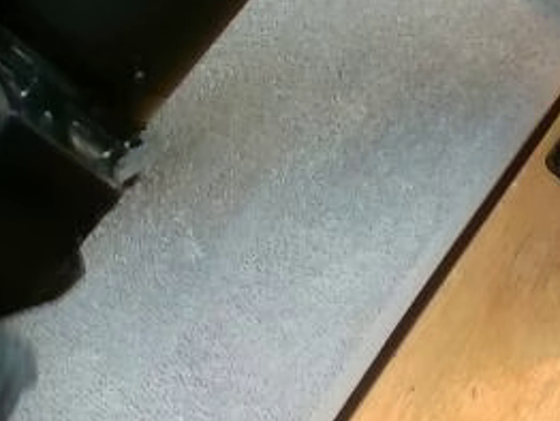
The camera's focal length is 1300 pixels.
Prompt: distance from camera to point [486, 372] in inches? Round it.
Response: It's roughly 19 in from the lens.

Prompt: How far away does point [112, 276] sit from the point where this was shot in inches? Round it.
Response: It's 17 in away.

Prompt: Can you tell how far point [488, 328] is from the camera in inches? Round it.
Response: 20 in from the camera.

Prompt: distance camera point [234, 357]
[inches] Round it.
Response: It's 18 in away.

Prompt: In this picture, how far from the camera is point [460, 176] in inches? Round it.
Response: I'd estimate 21 in.

